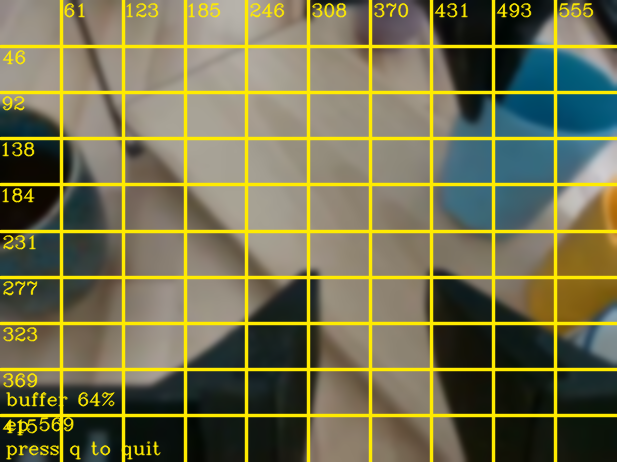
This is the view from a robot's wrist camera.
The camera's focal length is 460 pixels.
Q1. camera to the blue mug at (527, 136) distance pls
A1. 9.6 inches

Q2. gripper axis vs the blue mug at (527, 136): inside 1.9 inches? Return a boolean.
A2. false

